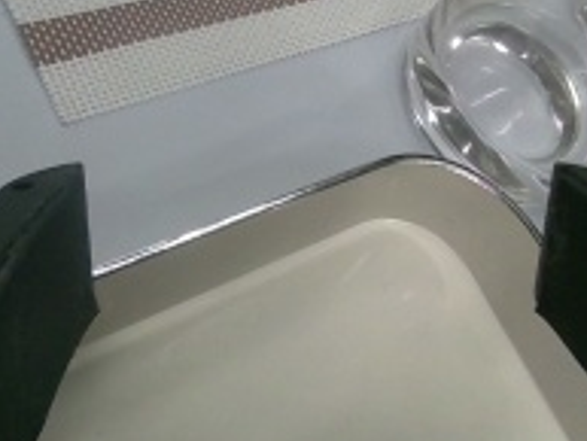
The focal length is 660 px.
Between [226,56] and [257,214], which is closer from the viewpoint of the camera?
[257,214]

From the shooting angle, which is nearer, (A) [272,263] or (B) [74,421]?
(B) [74,421]

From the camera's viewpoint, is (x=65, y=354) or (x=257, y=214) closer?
(x=65, y=354)

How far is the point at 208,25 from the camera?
16.4cm

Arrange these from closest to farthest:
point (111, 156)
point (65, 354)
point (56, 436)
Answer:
point (65, 354) → point (56, 436) → point (111, 156)

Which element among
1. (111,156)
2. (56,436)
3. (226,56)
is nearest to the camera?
(56,436)

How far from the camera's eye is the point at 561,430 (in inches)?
6.21

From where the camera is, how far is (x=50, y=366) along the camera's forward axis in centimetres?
8.0

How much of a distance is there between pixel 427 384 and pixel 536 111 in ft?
0.28

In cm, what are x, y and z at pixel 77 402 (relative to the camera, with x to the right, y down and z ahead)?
(-4.0, 3.3, 12.2)

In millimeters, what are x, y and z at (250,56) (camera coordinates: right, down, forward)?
(-11, -42, 166)

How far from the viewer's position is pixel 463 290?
0.16 m

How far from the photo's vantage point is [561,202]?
0.317 ft

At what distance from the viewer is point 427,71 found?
17.8 centimetres

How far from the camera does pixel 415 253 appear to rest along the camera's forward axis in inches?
6.32

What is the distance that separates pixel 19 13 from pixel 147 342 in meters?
0.08

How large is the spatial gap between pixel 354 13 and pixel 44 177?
123mm

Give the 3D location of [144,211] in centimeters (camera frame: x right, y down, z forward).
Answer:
(-3.2, -0.2, 14.1)

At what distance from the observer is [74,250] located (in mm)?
88

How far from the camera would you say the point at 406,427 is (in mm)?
146

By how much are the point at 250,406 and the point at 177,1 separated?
0.324 feet
